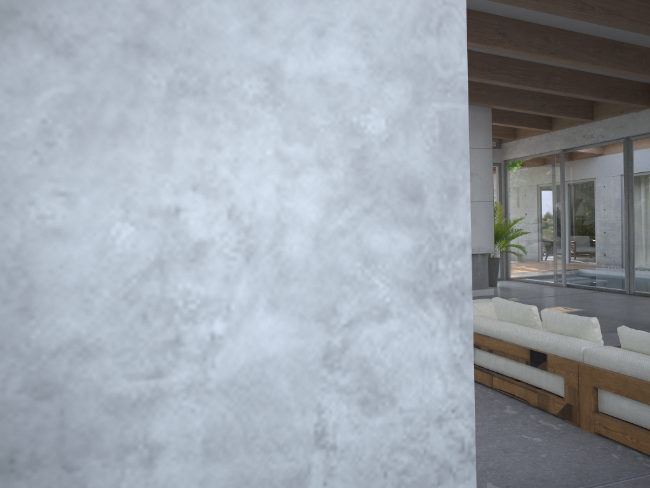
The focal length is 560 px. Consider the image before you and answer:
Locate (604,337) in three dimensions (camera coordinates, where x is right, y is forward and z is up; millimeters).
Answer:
(3144, 6329, -1053)

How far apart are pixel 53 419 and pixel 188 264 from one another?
0.18m

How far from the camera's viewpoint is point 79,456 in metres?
0.52

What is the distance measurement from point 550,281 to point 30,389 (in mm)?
12160

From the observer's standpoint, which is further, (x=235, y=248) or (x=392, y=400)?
(x=392, y=400)

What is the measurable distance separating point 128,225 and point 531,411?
3.96m

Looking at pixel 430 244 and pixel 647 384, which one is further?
pixel 647 384

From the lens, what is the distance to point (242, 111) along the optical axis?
1.86 feet

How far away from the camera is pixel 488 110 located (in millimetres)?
10244

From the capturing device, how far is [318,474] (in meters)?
0.60

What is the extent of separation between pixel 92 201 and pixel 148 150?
2.7 inches

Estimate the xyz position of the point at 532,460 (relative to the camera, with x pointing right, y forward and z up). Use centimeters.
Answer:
(116, 314, -120)

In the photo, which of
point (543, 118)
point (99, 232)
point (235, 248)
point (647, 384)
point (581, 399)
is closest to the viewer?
point (99, 232)

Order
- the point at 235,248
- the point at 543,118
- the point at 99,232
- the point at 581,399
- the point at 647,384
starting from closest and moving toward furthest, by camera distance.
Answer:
the point at 99,232 → the point at 235,248 → the point at 647,384 → the point at 581,399 → the point at 543,118

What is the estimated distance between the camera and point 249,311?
572mm

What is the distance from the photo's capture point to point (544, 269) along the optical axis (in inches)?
463

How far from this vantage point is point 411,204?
631 millimetres

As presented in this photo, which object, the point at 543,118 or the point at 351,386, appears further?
the point at 543,118

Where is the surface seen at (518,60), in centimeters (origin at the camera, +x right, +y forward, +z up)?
(286, 830, 270)

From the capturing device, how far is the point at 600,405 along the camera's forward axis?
3474 mm

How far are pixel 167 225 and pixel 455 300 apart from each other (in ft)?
1.09

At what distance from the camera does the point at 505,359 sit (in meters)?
4.33

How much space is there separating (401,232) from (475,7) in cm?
681
